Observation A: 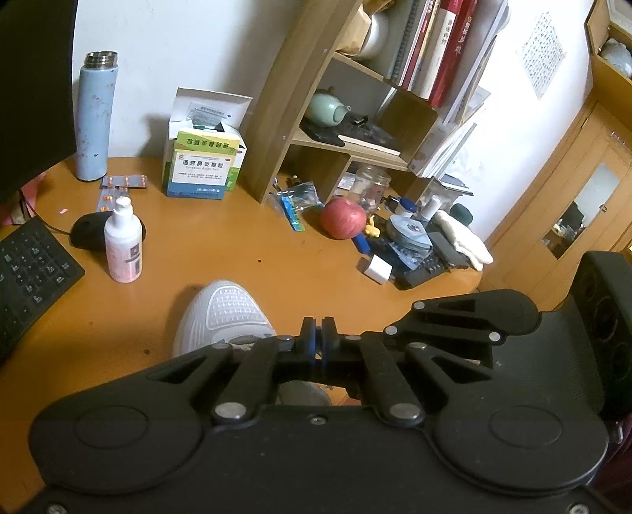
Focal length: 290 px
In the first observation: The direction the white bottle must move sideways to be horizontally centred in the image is right.
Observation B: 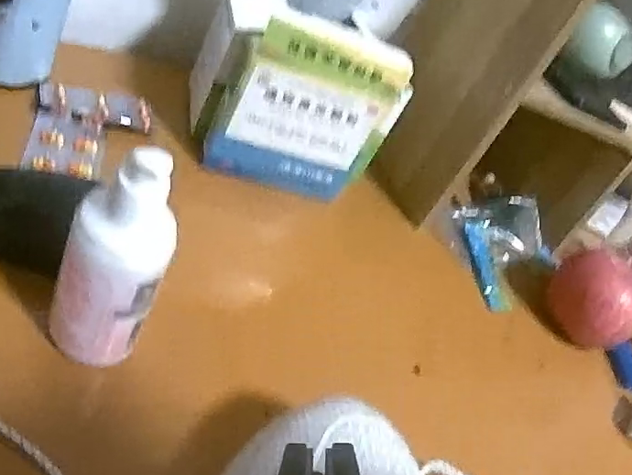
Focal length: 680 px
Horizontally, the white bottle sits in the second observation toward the left.
